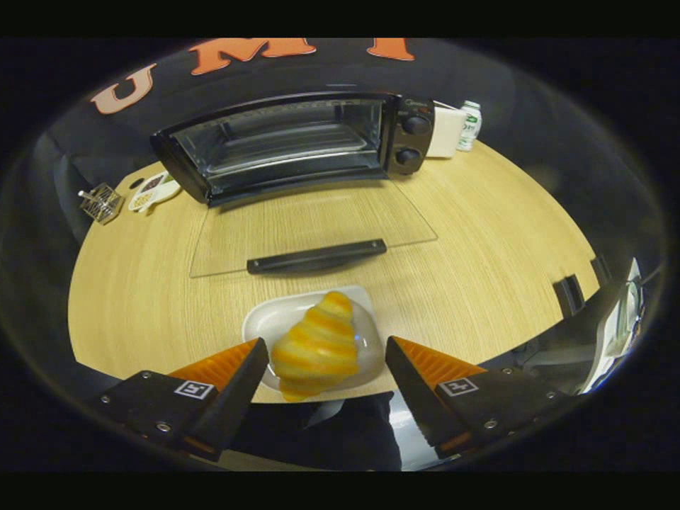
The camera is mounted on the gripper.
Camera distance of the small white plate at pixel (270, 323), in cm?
24.0 cm.
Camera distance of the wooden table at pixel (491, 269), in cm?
27.4 cm.
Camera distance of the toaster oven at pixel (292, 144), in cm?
32.4 cm.
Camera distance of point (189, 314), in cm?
25.2 cm.
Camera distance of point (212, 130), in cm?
29.4 cm.
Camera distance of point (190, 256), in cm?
29.7 cm.
